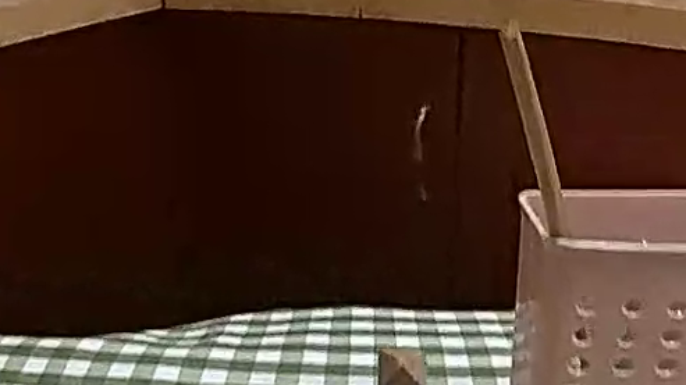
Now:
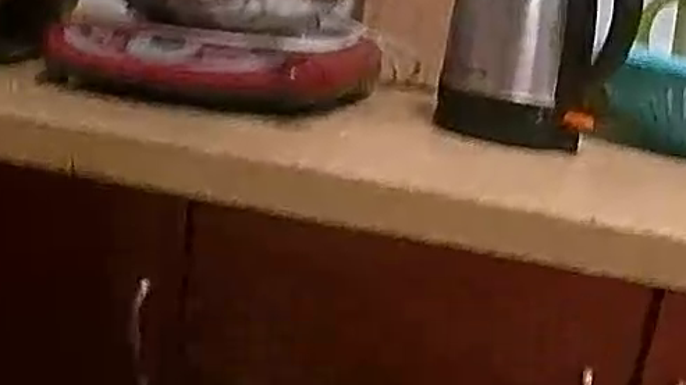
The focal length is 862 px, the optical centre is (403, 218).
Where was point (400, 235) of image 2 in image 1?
[634, 45]
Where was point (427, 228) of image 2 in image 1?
[656, 37]
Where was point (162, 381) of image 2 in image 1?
[439, 190]
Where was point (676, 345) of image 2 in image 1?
out of view
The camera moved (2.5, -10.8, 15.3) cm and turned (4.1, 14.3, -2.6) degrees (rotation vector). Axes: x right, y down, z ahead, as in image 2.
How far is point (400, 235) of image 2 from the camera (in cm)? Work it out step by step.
In image 1: (634, 45)
Lens distortion: too large to triangulate
Depth ~ 62.4 cm
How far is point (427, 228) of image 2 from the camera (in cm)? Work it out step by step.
In image 1: (656, 37)
Lens distortion: too large to triangulate
Depth ~ 61.9 cm
